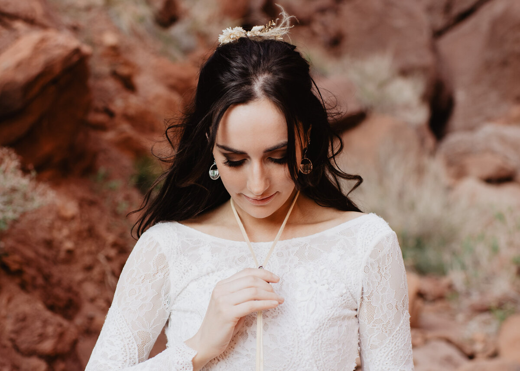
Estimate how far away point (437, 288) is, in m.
5.09
